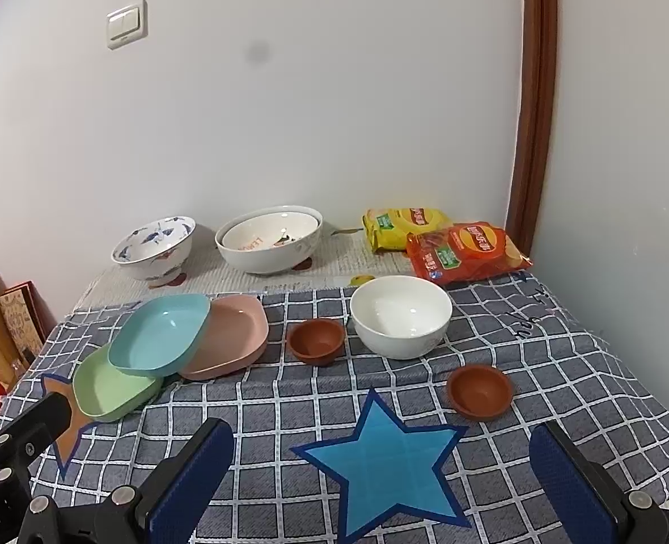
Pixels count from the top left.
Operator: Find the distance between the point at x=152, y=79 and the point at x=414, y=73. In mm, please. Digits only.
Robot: 513
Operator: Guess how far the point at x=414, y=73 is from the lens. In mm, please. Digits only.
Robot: 597
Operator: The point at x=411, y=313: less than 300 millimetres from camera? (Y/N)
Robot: N
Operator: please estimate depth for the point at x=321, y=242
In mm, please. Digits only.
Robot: 696
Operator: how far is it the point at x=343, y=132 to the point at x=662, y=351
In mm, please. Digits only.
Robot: 685
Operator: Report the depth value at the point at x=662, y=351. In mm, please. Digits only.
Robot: 344
